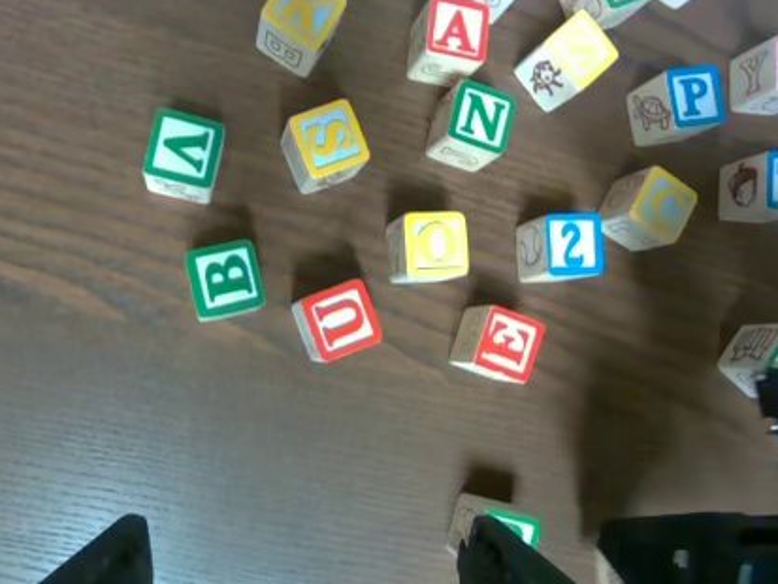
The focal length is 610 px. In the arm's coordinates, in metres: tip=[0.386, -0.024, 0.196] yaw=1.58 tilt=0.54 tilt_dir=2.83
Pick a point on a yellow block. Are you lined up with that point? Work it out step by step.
Yellow block: at (584, 53)
Going straight down, the gripper lands at: (222, 426)
Gap right in the image ≈ 0.169 m
Gap up in the image ≈ 0.183 m
Image right, in the arm's axes = (cos(yaw), sin(yaw)) = (cos(1.58), sin(1.58)) = (-0.009, 1.000)
Image up, in the arm's axes = (-sin(yaw), cos(yaw)) = (-1.000, -0.009)
Move = gap right * image right + gap up * image up = 0.169 * (-0.009, 1.000) + 0.183 * (-1.000, -0.009) = (-0.185, 0.167) m
Target = tip + move = (0.386, -0.024) + (-0.185, 0.167) = (0.201, 0.143) m
Distance to move = sqrt((-0.185)^2 + 0.167^2) = 0.249 m
Lined up (within 0.02 m)? 0.249 >= 0.02, so no
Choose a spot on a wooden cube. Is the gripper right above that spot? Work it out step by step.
Wooden cube: at (181, 159)
Going straight down, the gripper lands at: (222, 426)
Gap right in the image ≈ -0.022 m
Gap up in the image ≈ 0.118 m
Image right, in the arm's axes = (cos(yaw), sin(yaw)) = (cos(1.58), sin(1.58)) = (-0.009, 1.000)
Image up, in the arm's axes = (-sin(yaw), cos(yaw)) = (-1.000, -0.009)
Move = gap right * image right + gap up * image up = -0.022 * (-0.009, 1.000) + 0.118 * (-1.000, -0.009) = (-0.118, -0.023) m
Target = tip + move = (0.386, -0.024) + (-0.118, -0.023) = (0.268, -0.047) m
Distance to move = sqrt((-0.118)^2 + (-0.023)^2) = 0.120 m
Lined up (within 0.02 m)? 0.120 >= 0.02, so no
